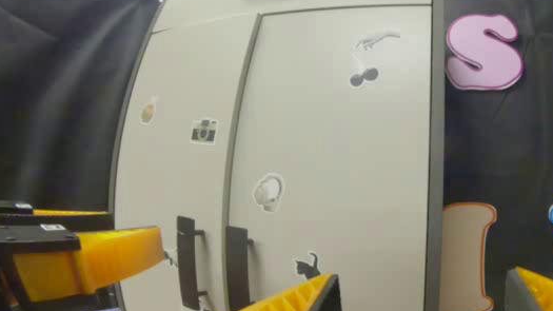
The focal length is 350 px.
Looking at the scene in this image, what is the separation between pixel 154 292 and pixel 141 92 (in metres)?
0.347

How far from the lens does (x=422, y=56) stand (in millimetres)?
367

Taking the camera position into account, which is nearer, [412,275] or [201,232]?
[412,275]

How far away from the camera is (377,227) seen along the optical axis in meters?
0.366

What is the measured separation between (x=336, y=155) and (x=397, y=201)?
0.095 meters

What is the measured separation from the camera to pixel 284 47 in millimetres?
449

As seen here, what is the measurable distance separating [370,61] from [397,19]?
7.9cm

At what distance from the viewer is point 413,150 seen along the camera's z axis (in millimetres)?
359

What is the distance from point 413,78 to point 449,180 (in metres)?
0.408

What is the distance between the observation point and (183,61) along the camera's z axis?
0.513 m

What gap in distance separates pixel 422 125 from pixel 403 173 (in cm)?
6.7

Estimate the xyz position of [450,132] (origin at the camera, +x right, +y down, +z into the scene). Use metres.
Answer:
(0.385, -0.058, 0.676)

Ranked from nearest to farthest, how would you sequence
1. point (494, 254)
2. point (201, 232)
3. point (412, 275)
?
1. point (412, 275)
2. point (201, 232)
3. point (494, 254)

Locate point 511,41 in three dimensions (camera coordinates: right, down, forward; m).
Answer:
(0.540, -0.319, 0.616)

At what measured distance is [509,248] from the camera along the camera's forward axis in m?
0.590

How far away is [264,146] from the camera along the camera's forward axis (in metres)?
0.440

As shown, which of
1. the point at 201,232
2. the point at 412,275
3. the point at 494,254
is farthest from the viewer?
the point at 494,254

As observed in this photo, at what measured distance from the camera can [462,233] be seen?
63.5 centimetres

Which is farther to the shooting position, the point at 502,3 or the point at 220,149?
the point at 502,3

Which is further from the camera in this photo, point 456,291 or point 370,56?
point 456,291

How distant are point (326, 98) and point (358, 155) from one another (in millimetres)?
92

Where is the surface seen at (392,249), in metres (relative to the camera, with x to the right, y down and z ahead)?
(0.125, 0.124, 0.356)

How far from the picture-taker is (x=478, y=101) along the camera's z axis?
2.133ft
